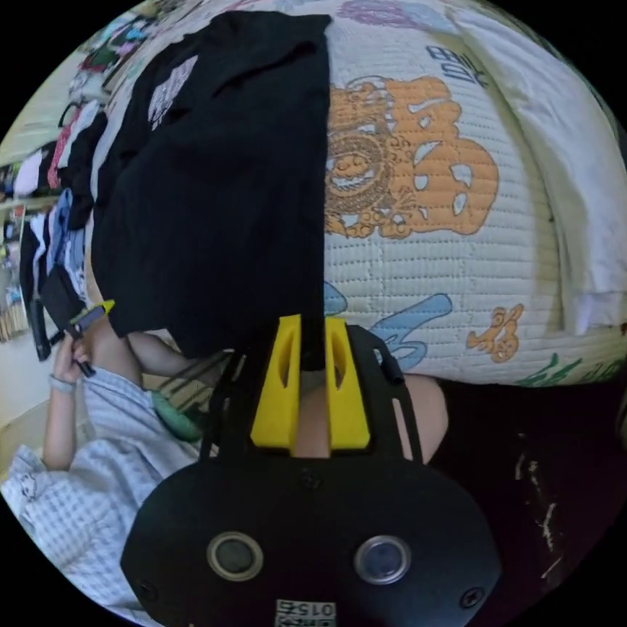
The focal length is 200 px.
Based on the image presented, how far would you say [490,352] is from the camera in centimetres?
13.8

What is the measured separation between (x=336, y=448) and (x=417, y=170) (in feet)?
0.605

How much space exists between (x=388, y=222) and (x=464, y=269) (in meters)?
0.069

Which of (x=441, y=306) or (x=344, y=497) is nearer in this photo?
(x=344, y=497)

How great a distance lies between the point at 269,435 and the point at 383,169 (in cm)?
18.3

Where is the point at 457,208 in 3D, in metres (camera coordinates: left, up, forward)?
(-0.110, 0.082, 0.122)

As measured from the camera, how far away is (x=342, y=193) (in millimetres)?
146

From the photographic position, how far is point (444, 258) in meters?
0.133

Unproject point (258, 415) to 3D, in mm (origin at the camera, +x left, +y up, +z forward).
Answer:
(19, -36, 65)

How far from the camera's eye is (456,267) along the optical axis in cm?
13.1

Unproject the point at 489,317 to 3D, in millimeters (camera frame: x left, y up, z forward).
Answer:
(-146, -1, 131)

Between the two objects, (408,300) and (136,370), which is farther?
(136,370)

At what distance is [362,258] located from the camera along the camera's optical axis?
15.0 centimetres

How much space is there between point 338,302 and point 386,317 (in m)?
0.039

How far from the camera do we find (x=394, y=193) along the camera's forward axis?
13.4 cm

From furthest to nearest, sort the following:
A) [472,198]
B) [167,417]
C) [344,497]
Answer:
[167,417], [472,198], [344,497]

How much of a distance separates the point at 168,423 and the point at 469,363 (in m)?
0.522

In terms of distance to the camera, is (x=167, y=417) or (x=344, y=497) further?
(x=167, y=417)

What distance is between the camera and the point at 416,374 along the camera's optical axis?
168 mm

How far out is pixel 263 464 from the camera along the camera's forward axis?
0.150 feet

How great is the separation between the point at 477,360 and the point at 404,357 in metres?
0.073

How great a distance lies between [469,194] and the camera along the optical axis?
0.116 metres

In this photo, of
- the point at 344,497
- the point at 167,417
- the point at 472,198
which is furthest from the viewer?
the point at 167,417
